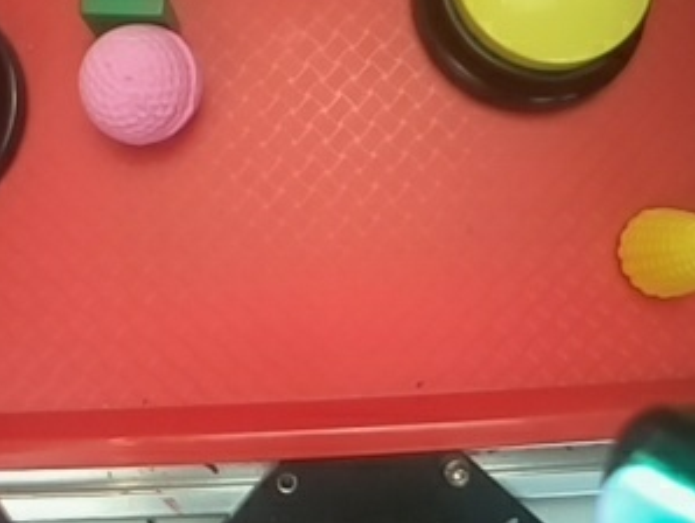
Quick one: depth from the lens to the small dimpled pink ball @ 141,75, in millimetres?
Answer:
251 millimetres
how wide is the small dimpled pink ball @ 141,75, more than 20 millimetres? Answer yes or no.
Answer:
Yes
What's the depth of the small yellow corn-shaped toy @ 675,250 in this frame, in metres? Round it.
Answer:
0.27 metres
